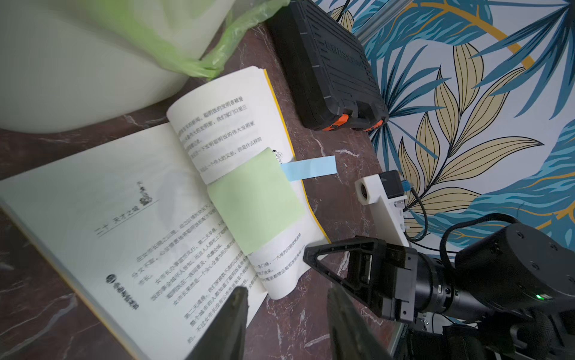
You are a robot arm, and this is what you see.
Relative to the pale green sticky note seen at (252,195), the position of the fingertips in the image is lower.
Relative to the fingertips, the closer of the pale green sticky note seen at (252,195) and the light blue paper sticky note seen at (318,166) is the pale green sticky note.
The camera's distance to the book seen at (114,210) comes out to 6.5 inches.
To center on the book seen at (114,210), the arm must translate left.
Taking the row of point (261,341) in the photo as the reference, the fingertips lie above it.
